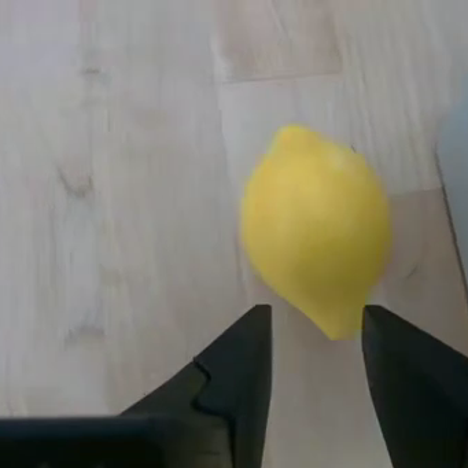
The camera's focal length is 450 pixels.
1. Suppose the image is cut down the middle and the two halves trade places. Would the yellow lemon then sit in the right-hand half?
no
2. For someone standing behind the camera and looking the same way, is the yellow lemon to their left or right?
right
